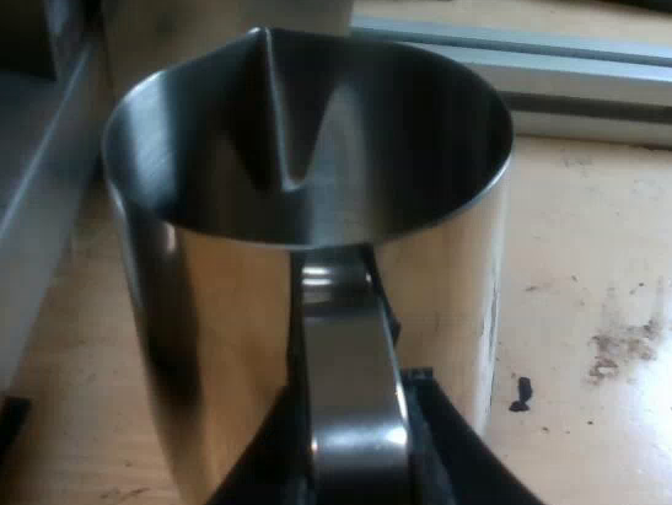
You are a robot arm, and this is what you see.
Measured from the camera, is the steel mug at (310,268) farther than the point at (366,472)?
yes
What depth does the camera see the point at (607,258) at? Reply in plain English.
The camera sees the point at (607,258) at a depth of 26.3 cm.
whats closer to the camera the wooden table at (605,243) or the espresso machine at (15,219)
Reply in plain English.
For the wooden table at (605,243) versus the espresso machine at (15,219), closer to the camera is the espresso machine.
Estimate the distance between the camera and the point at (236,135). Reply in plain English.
Measured from the camera, the point at (236,135) is 18.3 cm away.
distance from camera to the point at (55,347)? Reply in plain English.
The photo places the point at (55,347) at a depth of 21.3 cm.
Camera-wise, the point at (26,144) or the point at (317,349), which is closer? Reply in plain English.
In the depth comparison of the point at (26,144) and the point at (317,349), the closer one is the point at (317,349).
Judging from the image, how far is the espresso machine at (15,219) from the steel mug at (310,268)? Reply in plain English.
Going straight from the espresso machine at (15,219) to the steel mug at (310,268) covers 9.4 cm.
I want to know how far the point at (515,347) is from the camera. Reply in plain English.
The point at (515,347) sits 22.8 cm from the camera.
